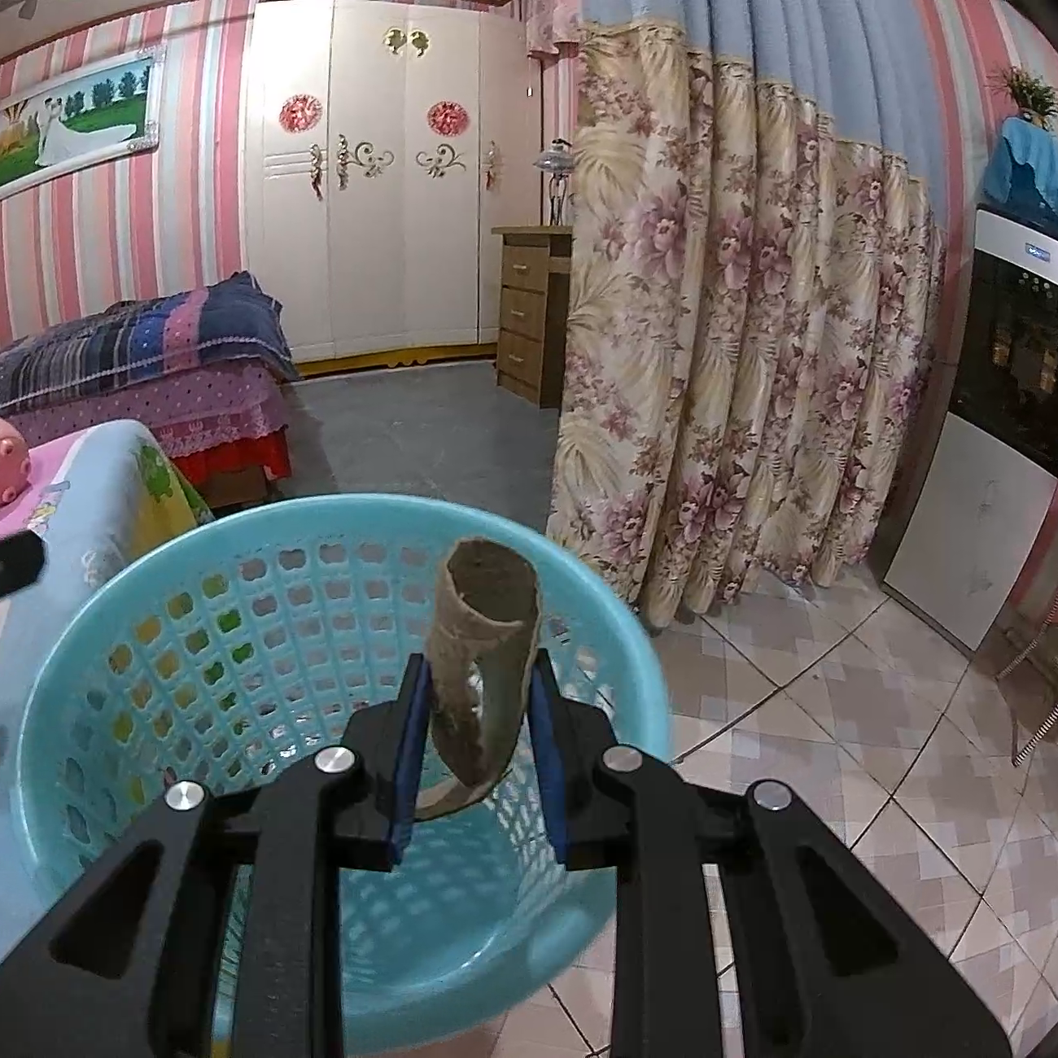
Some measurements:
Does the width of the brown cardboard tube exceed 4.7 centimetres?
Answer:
No
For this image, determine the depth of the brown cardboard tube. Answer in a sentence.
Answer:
Seen from the camera, the brown cardboard tube lies at a depth of 10.2 centimetres.
